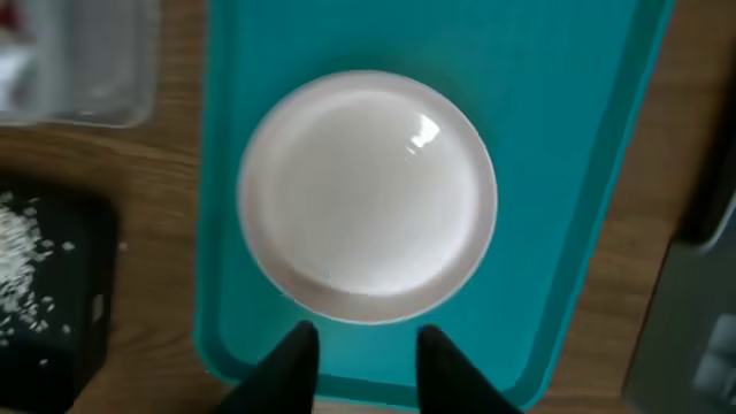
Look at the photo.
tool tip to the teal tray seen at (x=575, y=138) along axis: 206 mm.
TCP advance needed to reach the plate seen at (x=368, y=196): 192 mm.
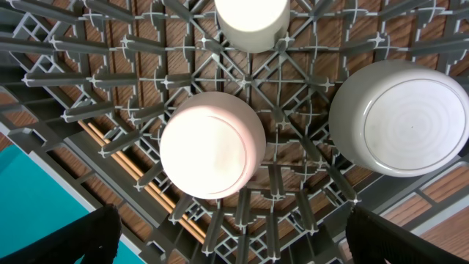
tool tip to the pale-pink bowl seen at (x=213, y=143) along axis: 132 mm.
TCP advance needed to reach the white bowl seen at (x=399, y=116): 122 mm.
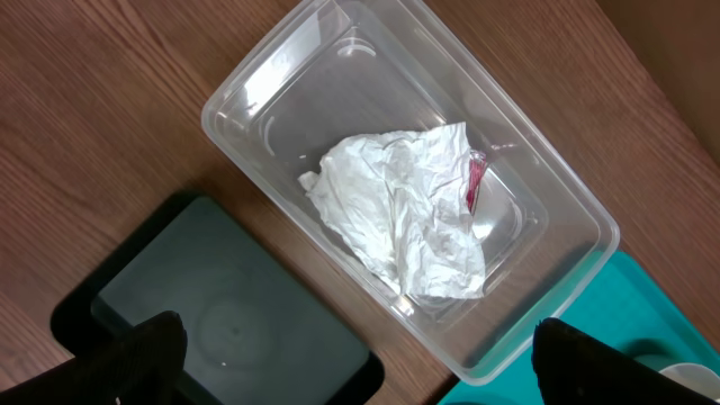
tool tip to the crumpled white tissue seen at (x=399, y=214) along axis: 224 mm.
